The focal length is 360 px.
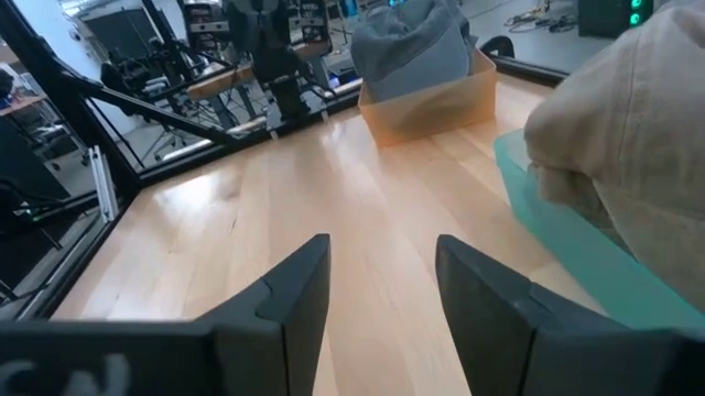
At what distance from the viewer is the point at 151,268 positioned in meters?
0.451

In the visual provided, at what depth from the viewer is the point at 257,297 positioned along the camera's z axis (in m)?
0.067

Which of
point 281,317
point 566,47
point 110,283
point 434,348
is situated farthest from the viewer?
point 566,47

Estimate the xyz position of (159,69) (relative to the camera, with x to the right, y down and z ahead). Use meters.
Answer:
(-1.184, -0.782, 2.192)

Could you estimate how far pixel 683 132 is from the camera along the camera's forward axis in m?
0.148

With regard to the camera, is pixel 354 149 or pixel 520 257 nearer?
pixel 520 257

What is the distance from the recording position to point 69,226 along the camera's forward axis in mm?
728

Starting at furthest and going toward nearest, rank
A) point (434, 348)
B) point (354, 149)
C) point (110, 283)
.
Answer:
point (354, 149) → point (110, 283) → point (434, 348)

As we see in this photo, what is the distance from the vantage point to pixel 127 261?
0.492 m

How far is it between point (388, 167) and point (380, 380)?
29.3cm

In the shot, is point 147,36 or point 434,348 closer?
point 434,348

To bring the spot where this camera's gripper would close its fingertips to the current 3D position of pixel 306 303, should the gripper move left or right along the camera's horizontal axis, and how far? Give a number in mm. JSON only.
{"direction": "left", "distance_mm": 19}

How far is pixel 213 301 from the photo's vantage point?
1.158ft

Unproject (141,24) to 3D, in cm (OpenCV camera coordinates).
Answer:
(-132.2, -108.5, 223.6)

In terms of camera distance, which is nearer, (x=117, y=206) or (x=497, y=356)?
(x=497, y=356)

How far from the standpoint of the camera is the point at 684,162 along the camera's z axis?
0.497 ft

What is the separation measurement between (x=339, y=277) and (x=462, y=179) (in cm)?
17.5

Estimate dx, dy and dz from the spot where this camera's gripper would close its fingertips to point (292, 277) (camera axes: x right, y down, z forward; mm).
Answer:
(-23, -1, -34)

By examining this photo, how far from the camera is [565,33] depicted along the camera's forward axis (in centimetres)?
298.8

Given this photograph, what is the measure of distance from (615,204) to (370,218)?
0.225 m

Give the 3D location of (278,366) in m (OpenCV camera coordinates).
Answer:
(-0.011, 0.027, 0.056)

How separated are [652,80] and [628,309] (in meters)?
0.120

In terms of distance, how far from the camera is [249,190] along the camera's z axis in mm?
564

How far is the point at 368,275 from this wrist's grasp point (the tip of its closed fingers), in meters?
0.197

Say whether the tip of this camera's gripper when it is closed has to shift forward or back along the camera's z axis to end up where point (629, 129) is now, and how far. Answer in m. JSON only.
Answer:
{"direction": "forward", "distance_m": 0.053}

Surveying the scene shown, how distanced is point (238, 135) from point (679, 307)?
74.3 centimetres

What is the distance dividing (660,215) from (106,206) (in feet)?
2.466
